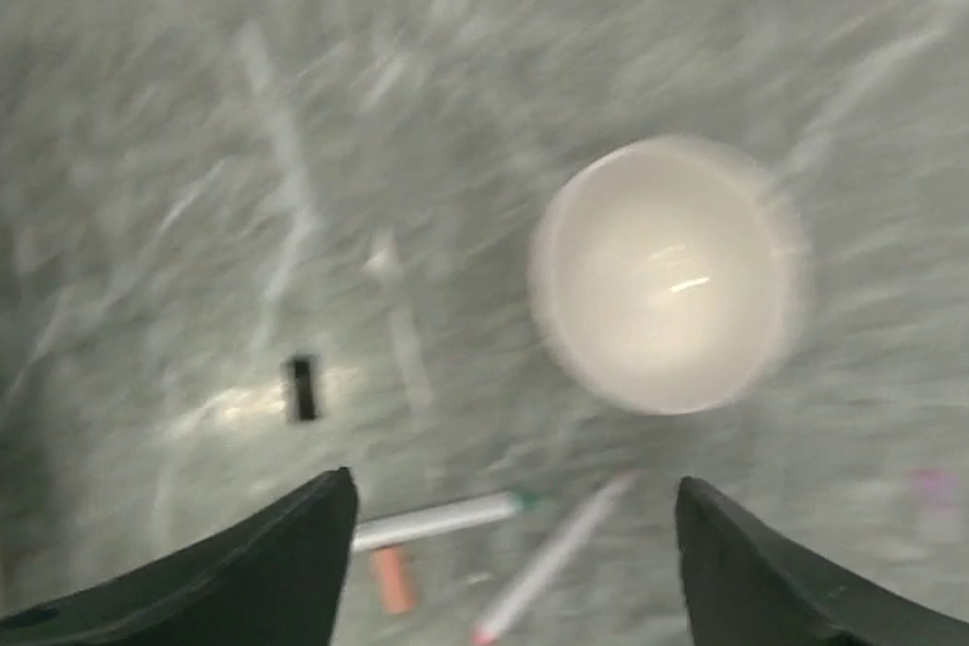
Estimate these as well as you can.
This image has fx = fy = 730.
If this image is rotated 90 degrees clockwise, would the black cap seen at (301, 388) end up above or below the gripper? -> Above.
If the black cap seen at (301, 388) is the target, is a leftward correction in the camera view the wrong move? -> No.
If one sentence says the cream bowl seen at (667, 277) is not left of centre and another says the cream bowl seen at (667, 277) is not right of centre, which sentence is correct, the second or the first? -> The first.
